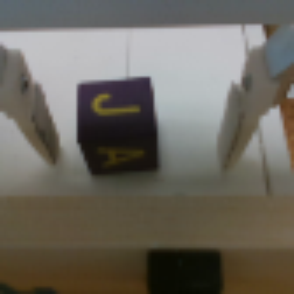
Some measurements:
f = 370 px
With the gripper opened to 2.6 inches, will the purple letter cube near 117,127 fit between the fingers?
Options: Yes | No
Yes
